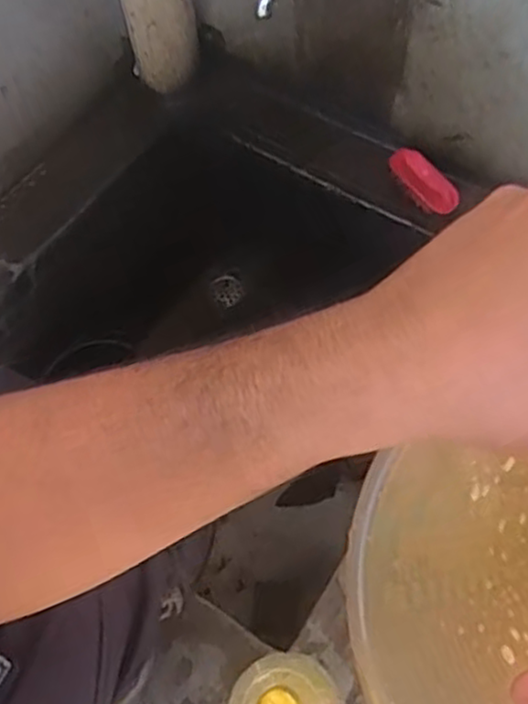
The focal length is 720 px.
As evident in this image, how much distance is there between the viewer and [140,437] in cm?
26.2

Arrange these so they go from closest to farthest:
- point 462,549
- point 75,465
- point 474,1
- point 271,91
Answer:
point 75,465, point 462,549, point 474,1, point 271,91

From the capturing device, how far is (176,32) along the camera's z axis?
1116 millimetres

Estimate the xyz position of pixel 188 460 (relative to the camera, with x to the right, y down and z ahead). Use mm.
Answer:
(-27, 38, 257)

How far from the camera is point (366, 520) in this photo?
297 mm

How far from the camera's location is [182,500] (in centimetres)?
26.8

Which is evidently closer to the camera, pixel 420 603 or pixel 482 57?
pixel 420 603

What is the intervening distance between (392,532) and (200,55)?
112.7 cm

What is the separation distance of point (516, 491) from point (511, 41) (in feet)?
2.338

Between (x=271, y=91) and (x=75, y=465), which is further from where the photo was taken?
(x=271, y=91)

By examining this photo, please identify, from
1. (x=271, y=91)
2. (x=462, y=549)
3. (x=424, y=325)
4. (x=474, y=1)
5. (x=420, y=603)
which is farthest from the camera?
(x=271, y=91)

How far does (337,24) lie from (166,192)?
373 millimetres

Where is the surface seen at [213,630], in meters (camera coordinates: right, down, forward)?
(-0.057, 0.313, 0.844)

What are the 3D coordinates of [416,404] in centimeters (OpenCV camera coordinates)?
(4.9, 1.7, 23.4)

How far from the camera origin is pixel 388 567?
31.0 centimetres

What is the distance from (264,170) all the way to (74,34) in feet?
1.231

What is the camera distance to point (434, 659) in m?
0.316

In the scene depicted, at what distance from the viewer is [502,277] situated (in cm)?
23.3

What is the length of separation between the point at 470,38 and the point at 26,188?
0.699 metres

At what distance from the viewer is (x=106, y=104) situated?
3.961 ft

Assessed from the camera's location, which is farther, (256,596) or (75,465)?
(256,596)

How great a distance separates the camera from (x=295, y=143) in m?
1.225

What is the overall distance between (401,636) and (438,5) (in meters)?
0.863
